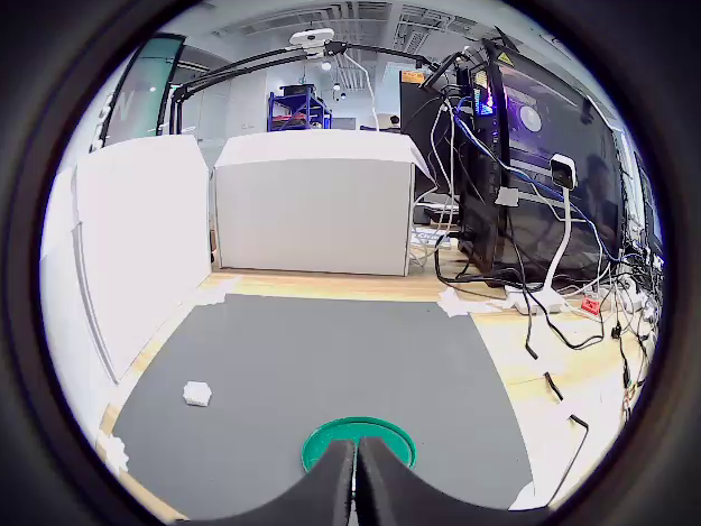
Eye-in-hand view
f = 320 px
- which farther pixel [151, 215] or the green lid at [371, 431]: Pixel [151, 215].
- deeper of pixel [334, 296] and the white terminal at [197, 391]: Pixel [334, 296].
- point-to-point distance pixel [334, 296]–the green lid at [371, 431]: 25 centimetres.
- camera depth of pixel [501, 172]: 42 centimetres.
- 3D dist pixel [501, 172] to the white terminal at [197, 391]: 50 centimetres.
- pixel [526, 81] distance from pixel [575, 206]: 26 centimetres.
